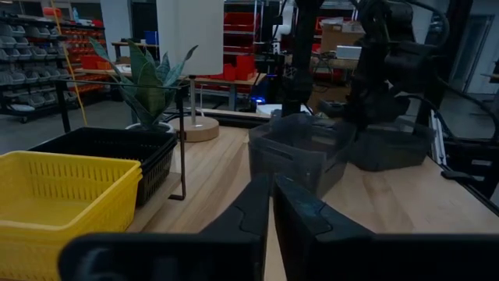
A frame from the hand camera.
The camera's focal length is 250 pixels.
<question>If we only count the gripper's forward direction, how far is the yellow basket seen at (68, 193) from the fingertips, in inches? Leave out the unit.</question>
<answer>6.0</answer>
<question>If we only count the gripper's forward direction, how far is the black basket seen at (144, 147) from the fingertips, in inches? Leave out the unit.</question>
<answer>10.4</answer>
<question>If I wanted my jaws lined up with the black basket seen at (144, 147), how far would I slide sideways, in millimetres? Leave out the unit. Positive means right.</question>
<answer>-175</answer>
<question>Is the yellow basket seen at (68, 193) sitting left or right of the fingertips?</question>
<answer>left</answer>
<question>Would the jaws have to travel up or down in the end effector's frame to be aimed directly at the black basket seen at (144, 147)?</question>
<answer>down</answer>
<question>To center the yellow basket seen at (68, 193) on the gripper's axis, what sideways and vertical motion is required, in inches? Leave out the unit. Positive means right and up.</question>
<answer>[-8.7, -3.8]</answer>
